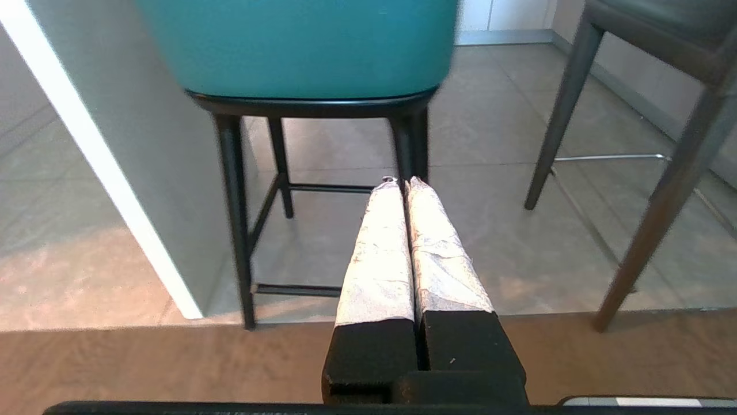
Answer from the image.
Depth of the teal stool @ (299, 46) from the viewer in m? Answer in a sentence.
Measured from the camera, the teal stool @ (299, 46) is 0.399 m away.
From the camera, how far is the spot at (83, 208) in m? Answer in a sentence.
The spot at (83, 208) appears at a camera distance of 1.163 m.
Taking 0.19 m as the threshold, is the spot at (251, 89) beyond it from the camera?
yep
Find the distance between the spot at (494, 73) and the camera. In m, please. Answer in a sentence.
The z-distance from the camera to the spot at (494, 73) is 1.900 m.
